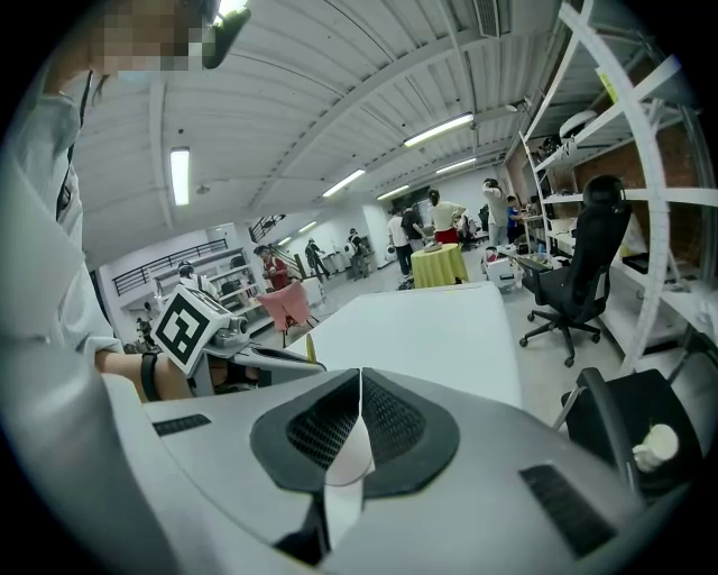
depth of the surface at column 459, row 146: 3.48 m
depth of the surface at column 504, row 273: 1.65 m
depth of the surface at column 320, row 184: 3.96 m
depth of the surface at column 329, row 304: 3.74 m
depth of the surface at column 478, row 248: 4.47 m
